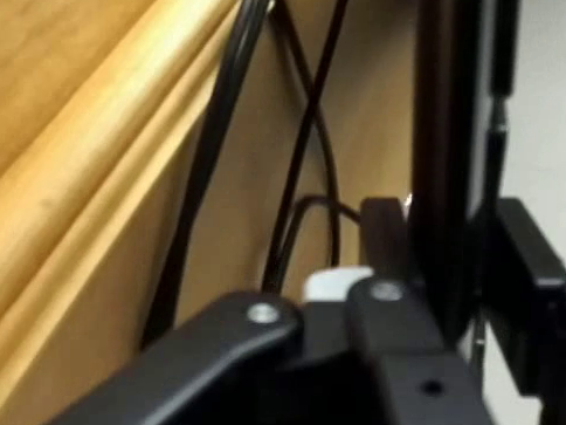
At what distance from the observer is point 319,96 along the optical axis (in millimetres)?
296

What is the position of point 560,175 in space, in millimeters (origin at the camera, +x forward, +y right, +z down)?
(566, 183, -25)

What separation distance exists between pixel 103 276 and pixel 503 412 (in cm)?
30.8

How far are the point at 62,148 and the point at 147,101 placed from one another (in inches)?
1.07

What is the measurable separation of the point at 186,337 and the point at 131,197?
0.297 ft

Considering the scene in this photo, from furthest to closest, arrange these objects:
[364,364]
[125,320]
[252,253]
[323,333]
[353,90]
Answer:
1. [353,90]
2. [252,253]
3. [125,320]
4. [323,333]
5. [364,364]

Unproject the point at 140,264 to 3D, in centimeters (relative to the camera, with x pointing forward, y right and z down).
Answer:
(20.5, -3.4, 1.2)

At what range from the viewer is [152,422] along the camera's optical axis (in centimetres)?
9.8

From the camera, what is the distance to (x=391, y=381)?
0.099 m

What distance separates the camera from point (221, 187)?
0.243m

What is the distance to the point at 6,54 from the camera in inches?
8.74

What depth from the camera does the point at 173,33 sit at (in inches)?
9.04

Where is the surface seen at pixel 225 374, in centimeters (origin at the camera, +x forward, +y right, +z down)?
(10.8, -0.7, 2.0)

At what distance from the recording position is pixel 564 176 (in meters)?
0.564

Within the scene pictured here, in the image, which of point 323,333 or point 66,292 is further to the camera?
point 66,292

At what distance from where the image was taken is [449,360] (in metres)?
0.103

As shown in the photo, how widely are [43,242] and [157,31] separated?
7.6cm

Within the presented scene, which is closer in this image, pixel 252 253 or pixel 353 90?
pixel 252 253

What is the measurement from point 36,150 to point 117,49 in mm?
49

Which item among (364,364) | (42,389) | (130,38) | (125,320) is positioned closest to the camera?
(364,364)

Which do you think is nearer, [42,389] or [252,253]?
[42,389]

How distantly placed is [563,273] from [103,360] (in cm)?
10.6

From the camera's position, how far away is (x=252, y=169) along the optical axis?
26.1cm
